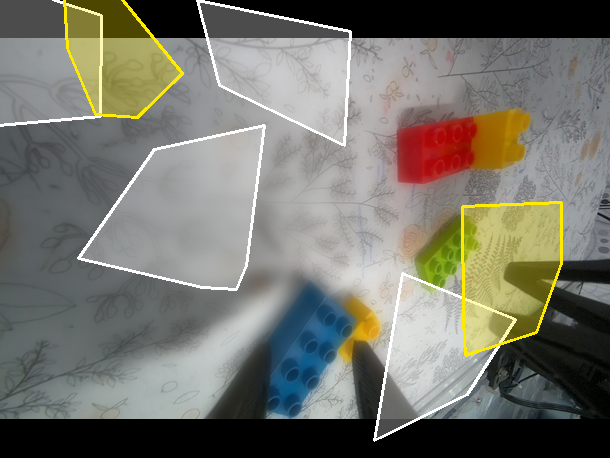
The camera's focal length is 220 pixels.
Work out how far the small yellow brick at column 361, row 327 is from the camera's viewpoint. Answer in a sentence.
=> Its depth is about 133 mm.
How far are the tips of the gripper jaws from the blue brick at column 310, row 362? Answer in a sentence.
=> I estimate 30 mm.
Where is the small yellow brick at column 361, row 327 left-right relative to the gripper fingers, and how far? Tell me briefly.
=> Around 32 mm right.
